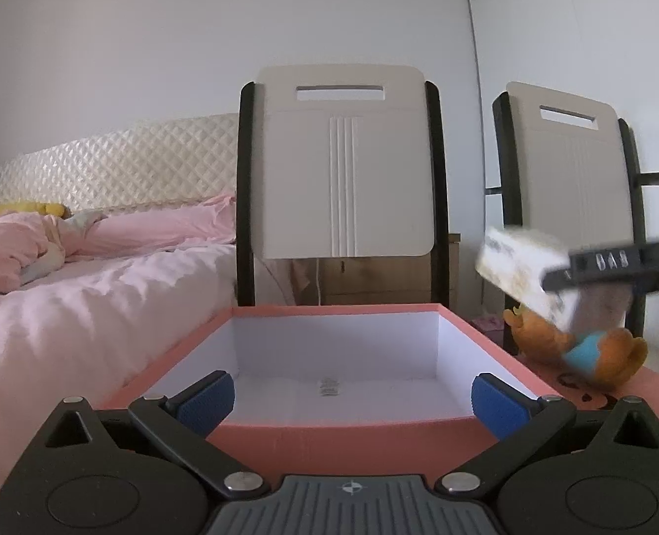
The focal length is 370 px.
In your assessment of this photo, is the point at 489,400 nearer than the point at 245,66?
Yes

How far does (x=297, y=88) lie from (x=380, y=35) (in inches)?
42.13

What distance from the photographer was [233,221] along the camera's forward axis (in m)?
1.018

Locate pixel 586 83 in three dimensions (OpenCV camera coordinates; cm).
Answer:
(65.1, -49.2, 69.3)

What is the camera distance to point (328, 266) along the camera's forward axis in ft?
3.337

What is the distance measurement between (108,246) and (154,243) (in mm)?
148

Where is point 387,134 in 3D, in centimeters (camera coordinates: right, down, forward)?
(9.2, -21.8, 57.3)

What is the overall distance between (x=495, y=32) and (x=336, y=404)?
1.464 metres

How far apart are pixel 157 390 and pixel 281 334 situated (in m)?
0.256

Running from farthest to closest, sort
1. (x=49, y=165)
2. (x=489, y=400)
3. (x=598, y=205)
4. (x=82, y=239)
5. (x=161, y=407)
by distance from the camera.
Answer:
(x=49, y=165)
(x=82, y=239)
(x=598, y=205)
(x=489, y=400)
(x=161, y=407)

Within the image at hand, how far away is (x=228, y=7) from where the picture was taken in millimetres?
1322

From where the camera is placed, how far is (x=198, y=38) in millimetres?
1335

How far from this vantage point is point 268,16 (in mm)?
1333

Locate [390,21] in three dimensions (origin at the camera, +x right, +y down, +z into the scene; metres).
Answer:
(0.245, -1.080, 1.342)

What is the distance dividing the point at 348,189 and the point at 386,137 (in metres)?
0.108

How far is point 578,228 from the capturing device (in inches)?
22.33

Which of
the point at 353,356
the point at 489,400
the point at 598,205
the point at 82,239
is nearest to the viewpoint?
the point at 489,400

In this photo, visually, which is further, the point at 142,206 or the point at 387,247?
the point at 142,206

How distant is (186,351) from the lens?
1.133 ft

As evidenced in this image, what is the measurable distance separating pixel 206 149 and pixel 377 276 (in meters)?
0.803

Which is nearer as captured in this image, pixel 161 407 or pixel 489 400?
pixel 161 407

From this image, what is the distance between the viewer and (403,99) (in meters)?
0.572

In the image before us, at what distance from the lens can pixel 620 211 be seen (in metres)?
0.566
